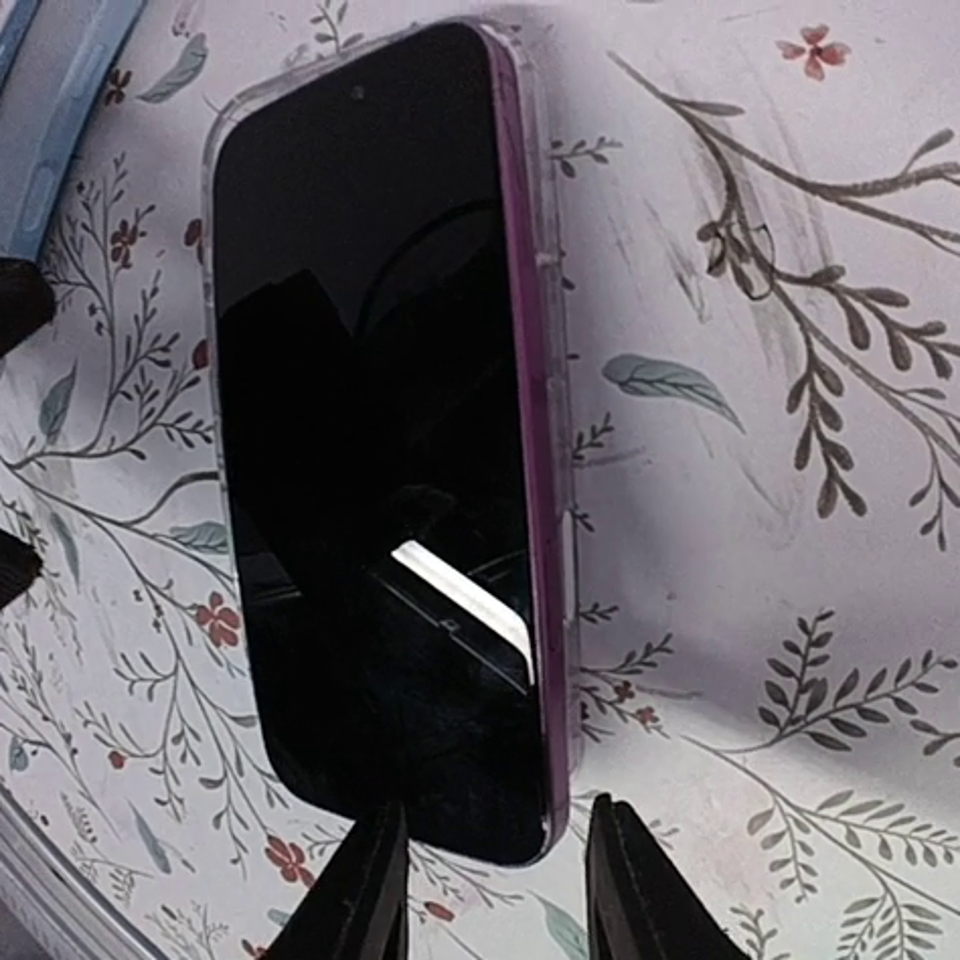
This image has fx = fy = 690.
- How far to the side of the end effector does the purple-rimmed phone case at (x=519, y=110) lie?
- Something like 0.4 cm to the right.
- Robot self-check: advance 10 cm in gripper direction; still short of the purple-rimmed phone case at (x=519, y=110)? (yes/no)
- no
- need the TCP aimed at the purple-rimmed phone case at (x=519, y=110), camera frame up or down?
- Up, as the camera sees it.
